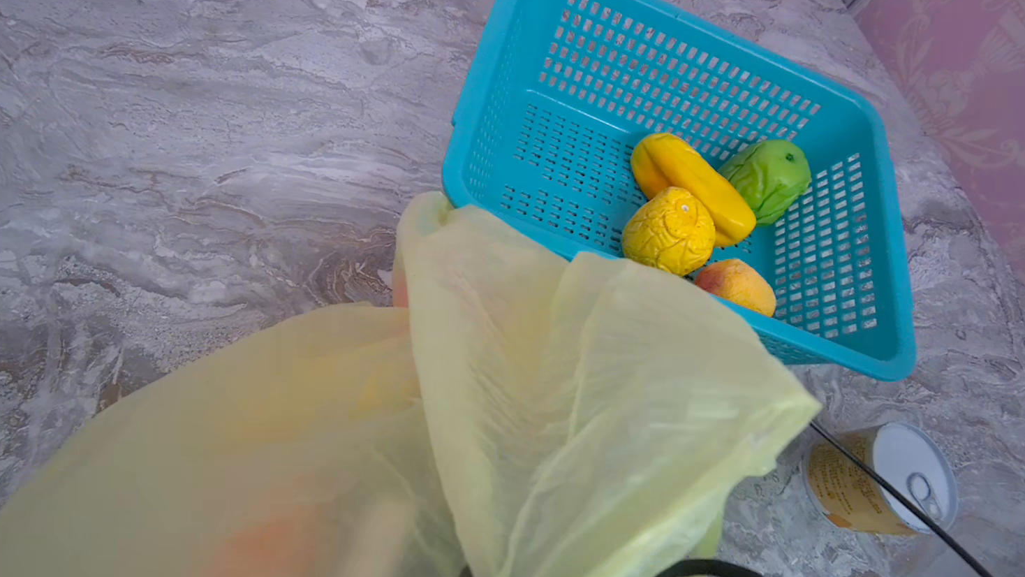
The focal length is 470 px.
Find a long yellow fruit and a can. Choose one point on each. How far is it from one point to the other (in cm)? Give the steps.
Long yellow fruit: at (668, 164), depth ≈ 42.8 cm
Can: at (891, 446), depth ≈ 35.7 cm
Gap in the image plane ≈ 26.4 cm
Depth gap = 42.8 − 35.7 = 7.1 cm
Distance = √(gap in the image plane² + depth gap²) = √(26.4² + 7.1²) = 27.3 cm
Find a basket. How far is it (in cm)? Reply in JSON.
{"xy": [598, 66], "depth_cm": 44.8}
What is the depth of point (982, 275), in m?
0.549
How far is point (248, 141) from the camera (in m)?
0.384
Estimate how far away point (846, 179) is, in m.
0.426
